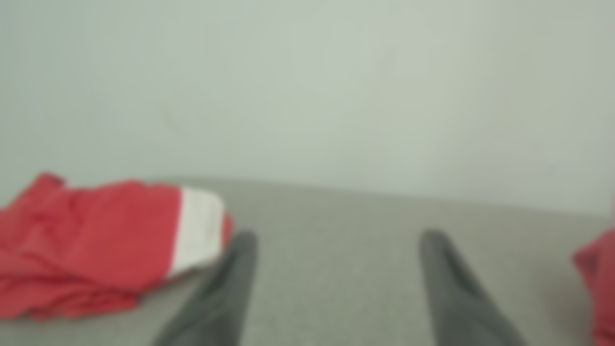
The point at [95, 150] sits 67.6 centimeters from the camera.
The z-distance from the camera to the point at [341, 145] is 62.6 centimeters.
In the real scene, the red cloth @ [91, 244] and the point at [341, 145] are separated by 40.8 centimeters, point to point.
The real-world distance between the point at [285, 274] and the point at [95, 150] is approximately 50.0 centimeters.
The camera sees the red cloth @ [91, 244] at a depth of 28.0 centimeters.
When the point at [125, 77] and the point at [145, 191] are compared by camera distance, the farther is the point at [125, 77].
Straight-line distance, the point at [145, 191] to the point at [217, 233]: 6.7 centimeters.
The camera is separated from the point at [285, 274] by 30.9 centimeters.
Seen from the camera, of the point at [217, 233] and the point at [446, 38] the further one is the point at [446, 38].
